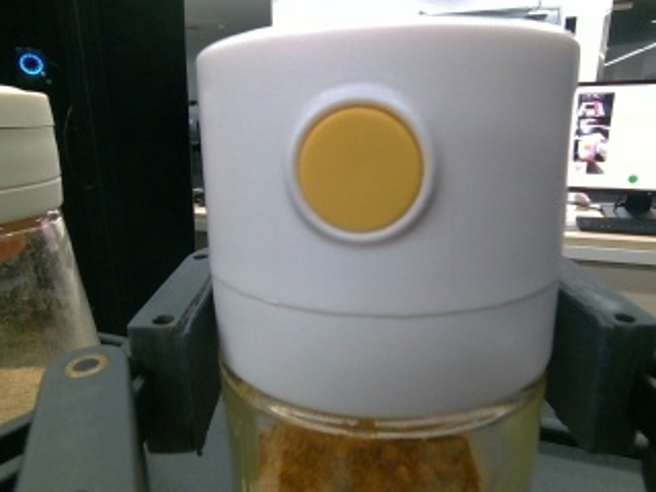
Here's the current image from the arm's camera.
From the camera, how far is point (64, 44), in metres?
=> about 1.291 metres
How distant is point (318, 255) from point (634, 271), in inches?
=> about 58.3 inches
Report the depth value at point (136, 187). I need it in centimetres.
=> about 144.3 centimetres
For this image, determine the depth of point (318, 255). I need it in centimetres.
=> about 6.1 centimetres
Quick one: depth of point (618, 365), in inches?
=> about 2.7 inches
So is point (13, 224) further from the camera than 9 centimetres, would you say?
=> yes
